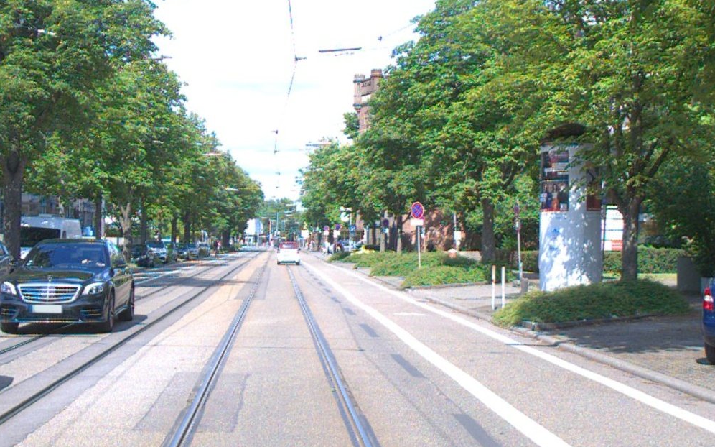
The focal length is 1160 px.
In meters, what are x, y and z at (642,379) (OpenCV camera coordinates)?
(3.40, 1.79, 14.17)

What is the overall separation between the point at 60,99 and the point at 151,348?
22.0 metres

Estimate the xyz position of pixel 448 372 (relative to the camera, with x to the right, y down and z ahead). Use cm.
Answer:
(110, 173, 1420)

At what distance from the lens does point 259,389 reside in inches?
476

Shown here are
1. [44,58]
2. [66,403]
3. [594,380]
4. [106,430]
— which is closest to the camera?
[106,430]

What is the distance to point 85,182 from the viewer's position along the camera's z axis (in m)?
53.1

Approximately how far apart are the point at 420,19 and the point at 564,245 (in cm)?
1966

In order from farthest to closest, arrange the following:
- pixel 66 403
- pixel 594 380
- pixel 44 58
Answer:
1. pixel 44 58
2. pixel 594 380
3. pixel 66 403

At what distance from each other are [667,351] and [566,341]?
188cm

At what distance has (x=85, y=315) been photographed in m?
19.1

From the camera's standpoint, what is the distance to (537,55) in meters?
26.8

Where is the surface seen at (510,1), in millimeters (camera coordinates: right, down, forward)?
(3779, -5222, 29152)

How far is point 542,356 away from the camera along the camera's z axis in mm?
16969

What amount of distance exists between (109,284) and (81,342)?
7.58 feet

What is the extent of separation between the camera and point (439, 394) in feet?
39.3

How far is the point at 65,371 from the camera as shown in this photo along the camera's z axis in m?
13.3

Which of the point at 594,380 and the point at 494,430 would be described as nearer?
the point at 494,430

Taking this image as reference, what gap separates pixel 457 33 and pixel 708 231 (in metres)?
15.4

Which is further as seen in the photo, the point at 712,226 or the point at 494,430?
the point at 712,226

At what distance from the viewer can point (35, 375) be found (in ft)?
42.6

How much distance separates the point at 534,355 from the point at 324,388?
5.54 m

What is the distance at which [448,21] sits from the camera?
143 feet

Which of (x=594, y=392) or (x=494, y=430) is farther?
(x=594, y=392)
